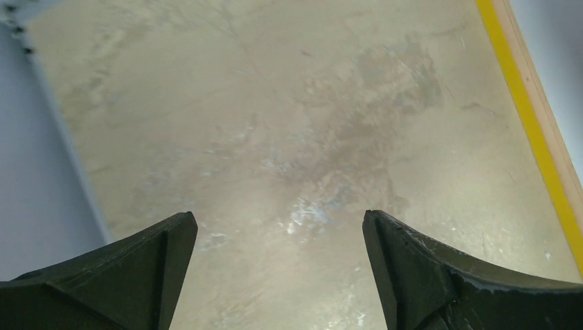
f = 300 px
In this picture, how far from the camera is pixel (234, 229)?
A. 14.3 centimeters
B. 6.5 centimeters
C. 31.3 centimeters
D. 3.0 centimeters
C. 31.3 centimeters
At what distance from the camera does pixel (246, 216) appear?
A. 31.2 centimeters
B. 18.5 centimeters
A. 31.2 centimeters
What distance separates pixel (313, 52) from the camera?
A. 19.1 centimeters
B. 50.2 centimeters
C. 31.0 centimeters
C. 31.0 centimeters
Depth to pixel (29, 240), please.
A. 4.9 centimeters
B. 8.8 centimeters
C. 15.8 centimeters
D. 28.5 centimeters
D. 28.5 centimeters
Tell me how far into the scene pixel (107, 148) sits, measured from the camera.
A. 32.9 centimeters
B. 108.1 centimeters
C. 72.7 centimeters
D. 49.0 centimeters
A. 32.9 centimeters
Depth reading at pixel (220, 117)?
A. 68.4 centimeters
B. 14.8 centimeters
C. 31.8 centimeters
D. 147.2 centimeters
C. 31.8 centimeters
